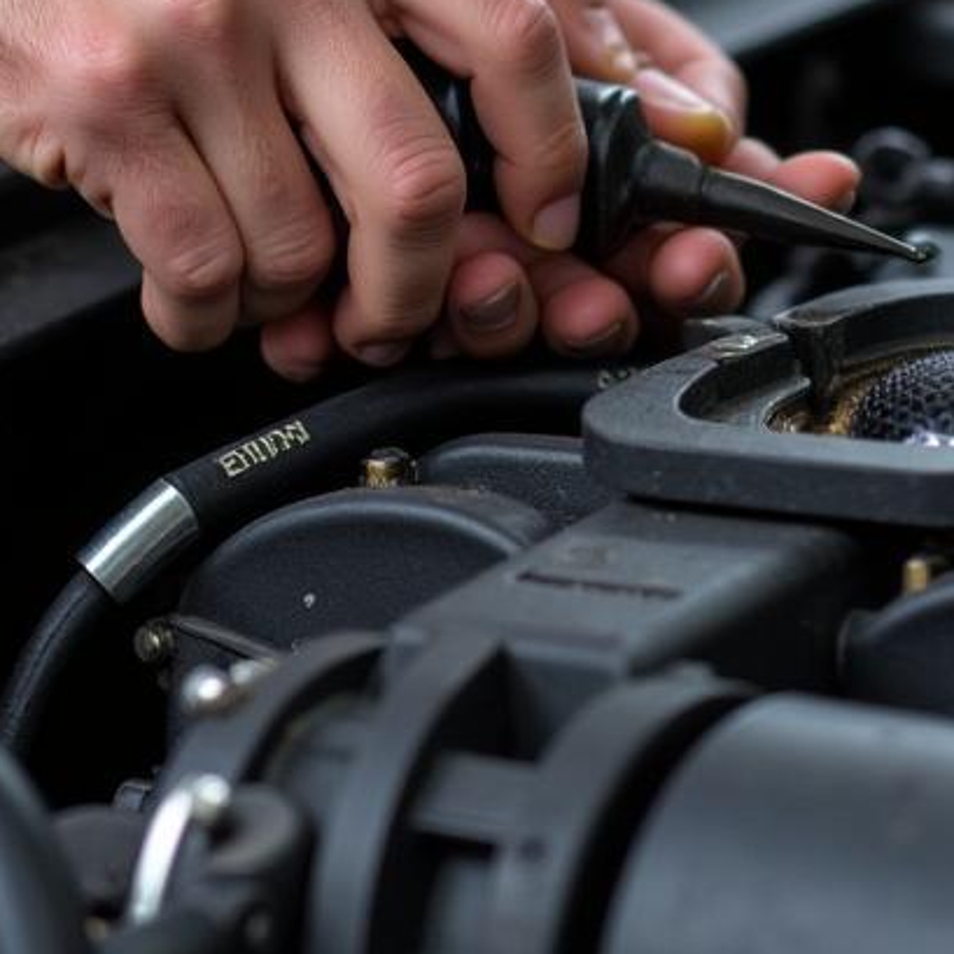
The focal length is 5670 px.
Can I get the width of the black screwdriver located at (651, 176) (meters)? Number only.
0.03

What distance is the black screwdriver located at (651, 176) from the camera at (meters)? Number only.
1.47

